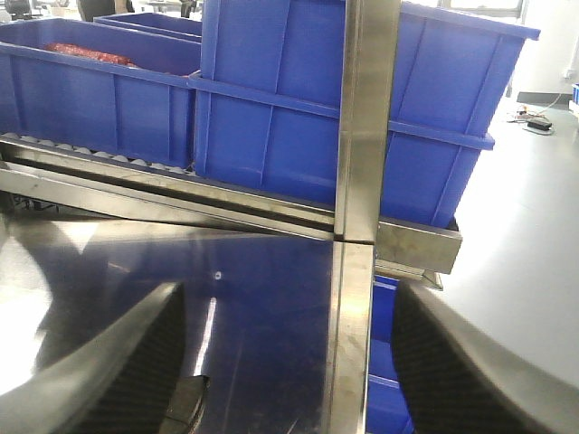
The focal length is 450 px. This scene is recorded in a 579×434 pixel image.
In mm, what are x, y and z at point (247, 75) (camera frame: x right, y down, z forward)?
(-65, -199, 703)

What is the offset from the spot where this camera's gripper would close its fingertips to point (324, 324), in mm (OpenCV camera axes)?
(40, 110, 394)

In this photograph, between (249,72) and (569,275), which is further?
(569,275)

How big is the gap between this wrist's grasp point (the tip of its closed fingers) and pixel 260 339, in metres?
0.39

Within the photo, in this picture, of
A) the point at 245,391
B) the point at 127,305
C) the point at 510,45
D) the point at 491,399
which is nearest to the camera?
the point at 491,399

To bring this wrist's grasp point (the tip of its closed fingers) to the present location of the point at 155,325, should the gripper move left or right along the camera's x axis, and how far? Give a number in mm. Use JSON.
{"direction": "left", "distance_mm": 28}

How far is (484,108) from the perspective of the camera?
672 mm

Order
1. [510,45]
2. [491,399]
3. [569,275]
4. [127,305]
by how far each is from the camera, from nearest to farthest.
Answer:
[491,399] < [127,305] < [510,45] < [569,275]

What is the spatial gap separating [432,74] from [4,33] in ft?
2.67

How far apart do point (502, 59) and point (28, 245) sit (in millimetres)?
728

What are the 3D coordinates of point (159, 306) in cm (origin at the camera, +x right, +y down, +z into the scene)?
(-2.9, 2.3, 9.9)

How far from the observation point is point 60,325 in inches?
19.68

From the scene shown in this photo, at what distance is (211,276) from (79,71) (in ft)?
1.51

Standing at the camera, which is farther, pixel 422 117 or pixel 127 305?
pixel 422 117

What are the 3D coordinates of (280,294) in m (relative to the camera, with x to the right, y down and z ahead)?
(-0.011, 0.117, 0.565)

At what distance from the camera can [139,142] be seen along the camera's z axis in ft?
2.75

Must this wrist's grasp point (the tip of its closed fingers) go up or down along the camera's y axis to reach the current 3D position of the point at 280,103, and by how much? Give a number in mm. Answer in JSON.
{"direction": "up", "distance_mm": 184}

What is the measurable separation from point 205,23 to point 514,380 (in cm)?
68.0

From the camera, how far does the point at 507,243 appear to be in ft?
7.80

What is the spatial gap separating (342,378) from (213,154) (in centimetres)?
45.9

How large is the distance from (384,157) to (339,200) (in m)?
0.09

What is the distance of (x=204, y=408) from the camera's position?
0.41 metres

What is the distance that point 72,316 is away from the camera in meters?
0.51

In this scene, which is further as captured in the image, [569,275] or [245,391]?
[569,275]

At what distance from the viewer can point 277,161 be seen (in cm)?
75.7

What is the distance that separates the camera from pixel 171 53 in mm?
1091

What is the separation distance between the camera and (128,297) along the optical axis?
0.55 metres
